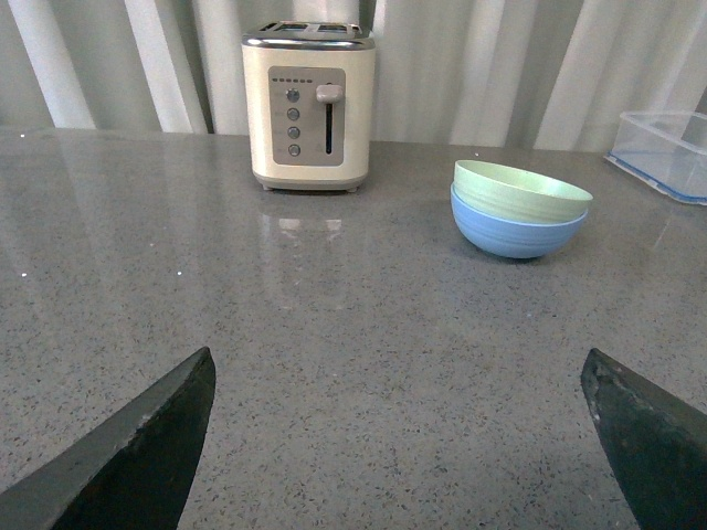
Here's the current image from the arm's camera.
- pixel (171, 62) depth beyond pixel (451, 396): 418 mm
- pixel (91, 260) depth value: 427 mm
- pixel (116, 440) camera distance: 69 mm
